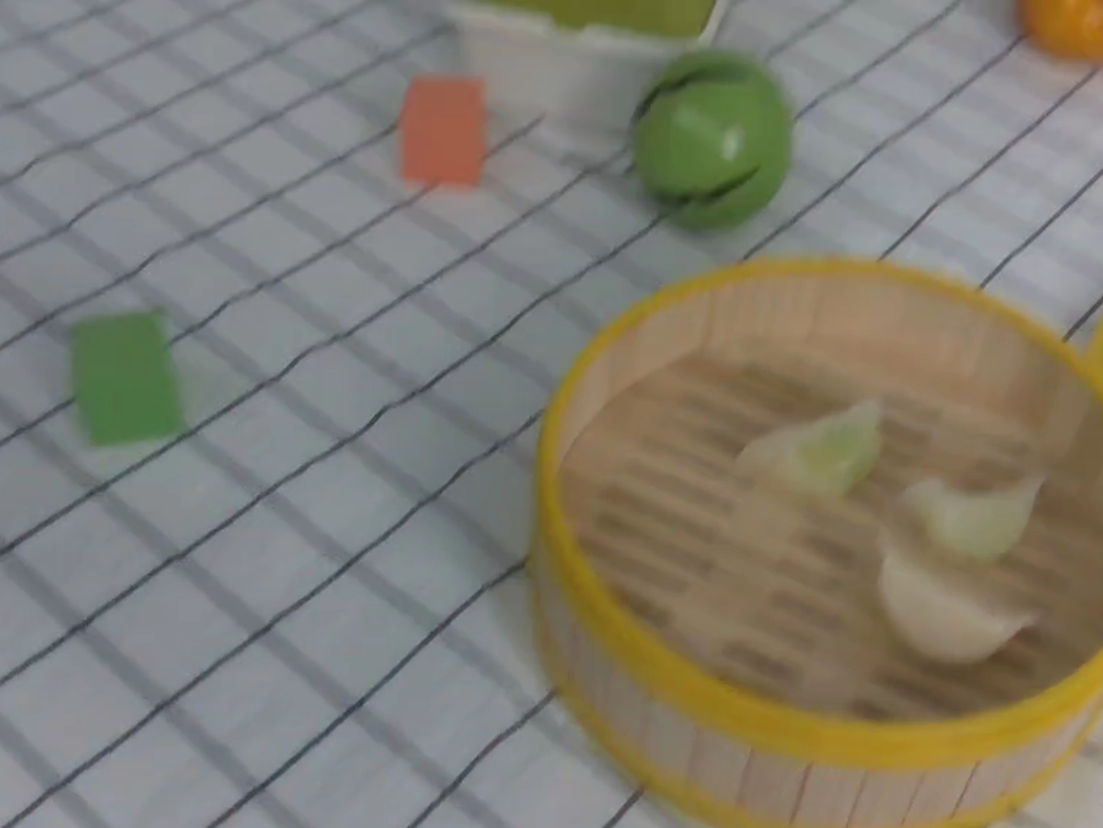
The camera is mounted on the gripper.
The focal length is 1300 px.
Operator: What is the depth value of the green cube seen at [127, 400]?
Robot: Roughly 51.6 centimeters.
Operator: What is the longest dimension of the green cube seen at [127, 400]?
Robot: 5.2 centimeters end to end.
